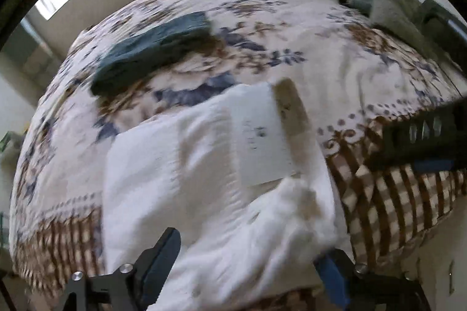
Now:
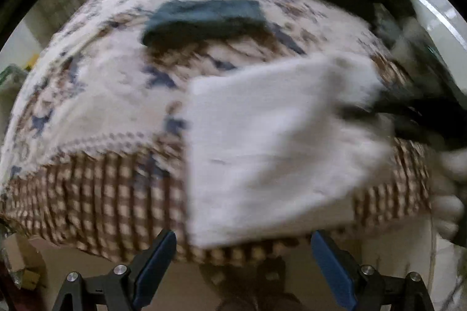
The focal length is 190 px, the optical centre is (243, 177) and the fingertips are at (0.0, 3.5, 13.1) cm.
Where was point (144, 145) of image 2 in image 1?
[96, 206]
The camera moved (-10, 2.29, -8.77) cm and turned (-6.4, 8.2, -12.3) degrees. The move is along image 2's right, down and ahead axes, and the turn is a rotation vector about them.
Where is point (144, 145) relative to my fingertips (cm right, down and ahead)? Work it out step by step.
Match in image 1: (96, 206)
Lens distortion: too large to triangulate
Depth by eye ≈ 28.5 cm
Right of the camera ≈ -16.4 cm
Down from the camera ≈ -5.3 cm
From the fingertips = (right, down, depth) − fingertips = (-16.4, -5.3, 28.5) − (0.0, 3.5, 13.1) = (-16.4, -8.8, 15.4) cm
Between the fingers? no
